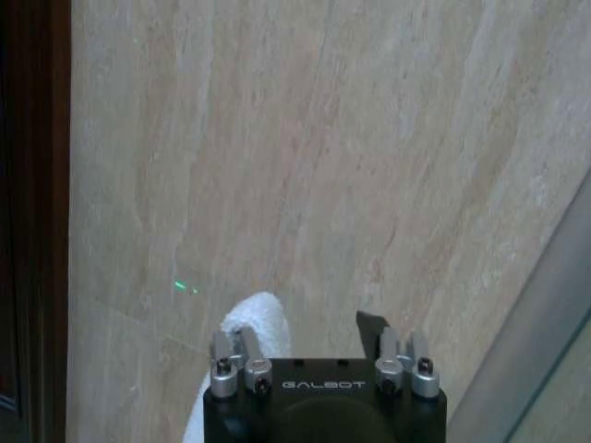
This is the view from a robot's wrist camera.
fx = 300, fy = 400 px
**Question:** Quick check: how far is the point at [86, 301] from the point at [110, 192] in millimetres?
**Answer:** 121

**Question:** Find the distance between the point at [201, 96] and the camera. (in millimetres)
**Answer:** 286

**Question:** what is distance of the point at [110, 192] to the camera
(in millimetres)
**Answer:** 327

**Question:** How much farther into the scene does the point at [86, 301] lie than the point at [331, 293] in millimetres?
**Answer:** 54

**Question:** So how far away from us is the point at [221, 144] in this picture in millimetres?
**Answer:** 295

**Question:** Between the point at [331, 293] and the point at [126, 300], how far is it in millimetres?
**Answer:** 247

